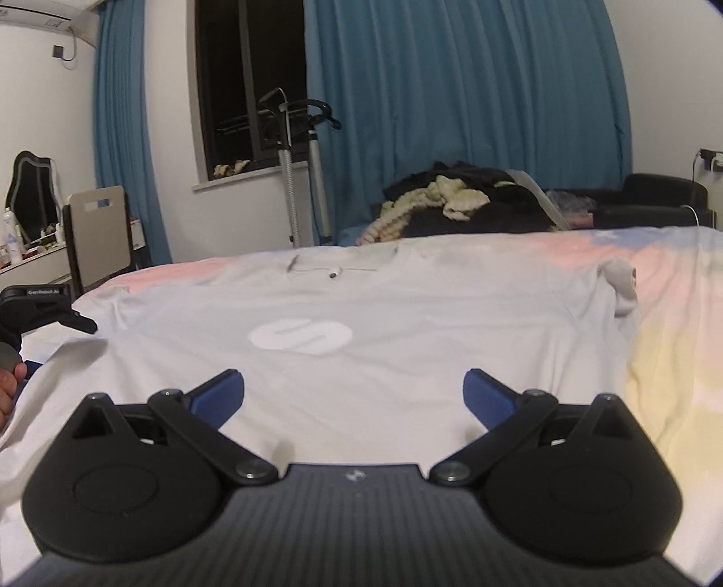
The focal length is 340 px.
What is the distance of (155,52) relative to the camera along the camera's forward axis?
1.35 metres

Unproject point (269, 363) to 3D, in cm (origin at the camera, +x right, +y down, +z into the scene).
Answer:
(-7.1, 6.0, 27.3)

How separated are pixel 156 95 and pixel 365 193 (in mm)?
1373

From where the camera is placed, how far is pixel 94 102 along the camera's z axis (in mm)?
1347

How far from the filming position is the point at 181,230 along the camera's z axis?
67.77 inches

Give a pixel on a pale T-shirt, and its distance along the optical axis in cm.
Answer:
(407,316), 31.5 cm

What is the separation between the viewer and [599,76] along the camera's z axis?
1.13 metres

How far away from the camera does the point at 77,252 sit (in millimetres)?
880

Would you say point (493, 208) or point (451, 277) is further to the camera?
point (493, 208)

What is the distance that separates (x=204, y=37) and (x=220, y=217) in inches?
45.74

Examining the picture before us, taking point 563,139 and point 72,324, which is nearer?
point 72,324

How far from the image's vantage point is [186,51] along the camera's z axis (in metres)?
1.36

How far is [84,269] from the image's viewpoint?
92.6 cm

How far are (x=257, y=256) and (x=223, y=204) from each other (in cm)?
125.5

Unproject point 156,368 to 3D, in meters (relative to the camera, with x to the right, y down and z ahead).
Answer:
(-0.184, 0.072, 0.270)

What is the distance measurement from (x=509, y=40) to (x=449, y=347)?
168.4cm

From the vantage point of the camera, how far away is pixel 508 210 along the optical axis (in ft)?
3.37

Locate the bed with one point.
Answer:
(669, 316)

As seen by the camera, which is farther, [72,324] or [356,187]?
[356,187]
